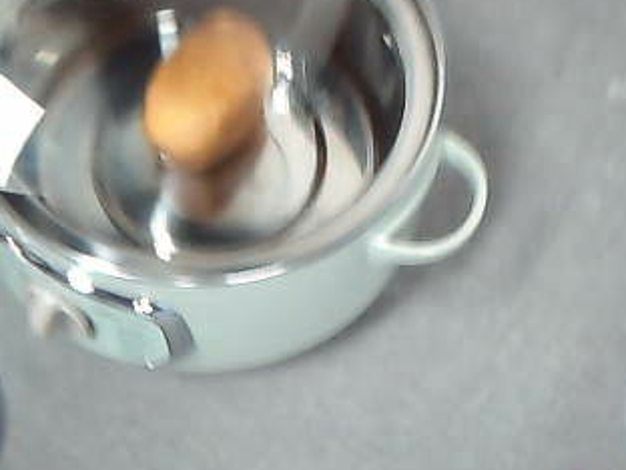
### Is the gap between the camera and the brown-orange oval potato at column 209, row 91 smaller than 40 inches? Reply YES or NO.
YES

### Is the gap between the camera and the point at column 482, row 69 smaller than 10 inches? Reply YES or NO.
NO

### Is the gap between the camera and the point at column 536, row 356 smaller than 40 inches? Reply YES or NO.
YES

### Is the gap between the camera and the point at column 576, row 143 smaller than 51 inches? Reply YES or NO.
YES

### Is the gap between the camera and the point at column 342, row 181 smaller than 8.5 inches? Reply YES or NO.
NO

